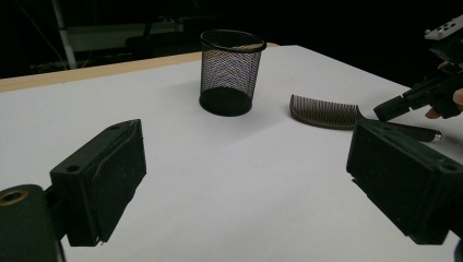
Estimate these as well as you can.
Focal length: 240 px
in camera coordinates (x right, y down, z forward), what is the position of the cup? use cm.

(-0.9, -7.8, 30.4)

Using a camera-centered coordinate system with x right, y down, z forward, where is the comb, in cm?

(13.5, -2.8, 36.4)

